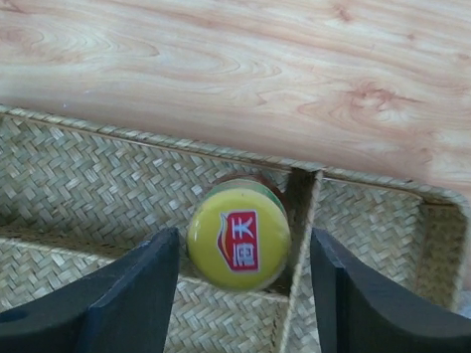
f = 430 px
Measured along the approach axis, the fingertips are short of the woven tray at 37,190 by 12 cm.
The camera depth at the yellow-lidded shaker at 238,230 is 13 cm.
The left-right offset of the woven tray at 37,190 with respect to the end effector is 16 cm to the left.
